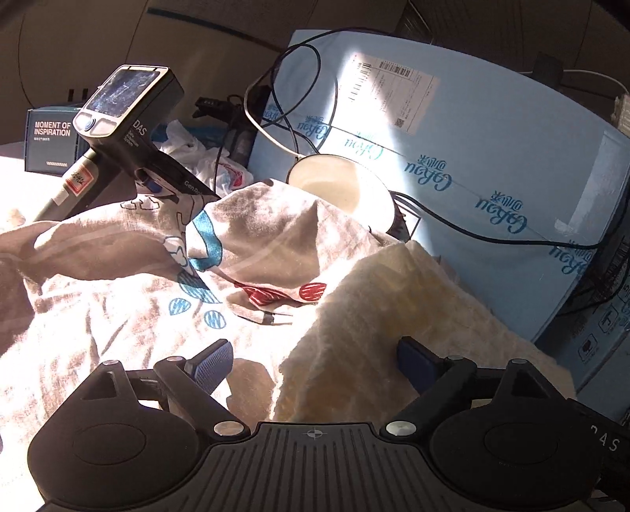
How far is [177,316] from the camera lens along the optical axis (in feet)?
0.53

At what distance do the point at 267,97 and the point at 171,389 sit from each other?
1.438ft

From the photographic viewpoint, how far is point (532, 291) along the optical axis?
0.22 meters

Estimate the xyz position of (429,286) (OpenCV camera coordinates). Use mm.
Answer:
(75, 10, 183)

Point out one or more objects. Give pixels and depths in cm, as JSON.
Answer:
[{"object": "cream knitted sweater", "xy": [414, 299], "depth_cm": 16.8}, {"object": "printed sheet", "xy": [118, 299], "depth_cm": 14.8}]

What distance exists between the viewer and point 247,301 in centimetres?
18.9

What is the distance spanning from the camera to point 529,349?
0.634 feet

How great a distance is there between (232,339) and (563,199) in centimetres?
29.0

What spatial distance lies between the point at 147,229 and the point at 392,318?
16.8 cm

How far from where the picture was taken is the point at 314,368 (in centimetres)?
10.7

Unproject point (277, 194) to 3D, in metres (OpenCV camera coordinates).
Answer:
(-0.029, -0.057, 0.212)

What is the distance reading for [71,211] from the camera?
165mm

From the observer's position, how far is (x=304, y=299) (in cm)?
20.4

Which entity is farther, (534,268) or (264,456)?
(534,268)

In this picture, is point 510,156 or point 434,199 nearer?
point 510,156

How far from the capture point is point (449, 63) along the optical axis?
226 millimetres

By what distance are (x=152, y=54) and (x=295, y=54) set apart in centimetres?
142.1
